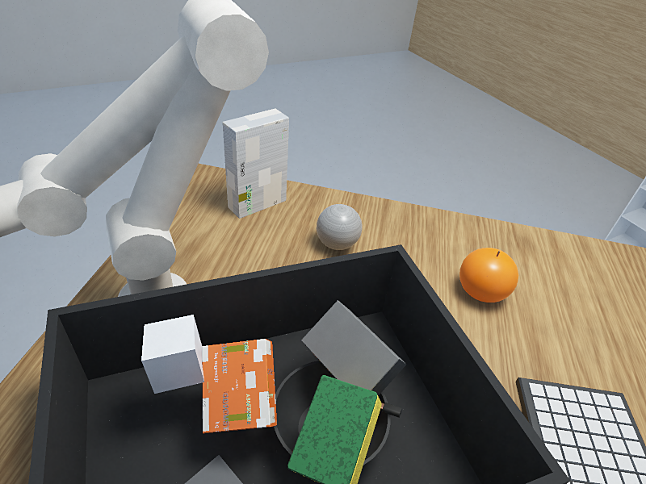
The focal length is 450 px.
(1) Out of the ball at (339, 227) and the block at (172, 354), which one is the farther away?
Solution: It's the ball.
(2) For my depth test, please say which of the plug at (391, 409) and the box at (256, 161) is the farther object.
Solution: I'd go with the box.
(3) Say how far the ball at (339, 227) is from the spot at (463, 354).
Solution: Estimated: 28.7 cm.
(4) If I'm looking through this camera, how far away is the spot at (192, 184)?
Solution: It's about 84.2 cm away.
(5) what is distance between the plug at (391, 409) and the box at (256, 161)
Solution: Roughly 43.6 cm in a straight line.
(6) Tell me the distance between the spot at (280, 256) and the block at (172, 354).
Solution: That's roughly 31.4 cm.
(7) What's the straight distance from the spot at (192, 184) over to the spot at (346, 178)?
Solution: ~155.7 cm
(8) Please report the distance between the lens and the spot at (293, 355).
Solution: Roughly 57.3 cm.
